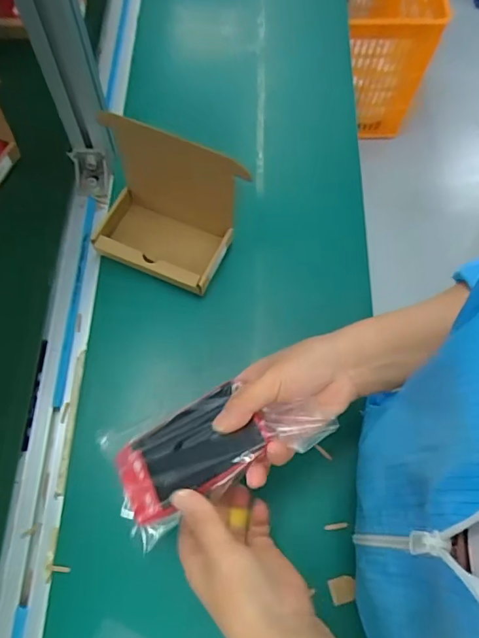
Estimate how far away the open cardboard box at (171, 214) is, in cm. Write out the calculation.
Opposite edges: (98, 120), (250, 178)
Actual span ≈ 16.9 cm
Apparent span = sqrt((250 - 98)^2 + (178 - 120)^2) = 163 px
Focal length ≈ 490 px
Depth = focal length * actual span / apparent span = 490 * 16.9 / 163 = 50.8 cm
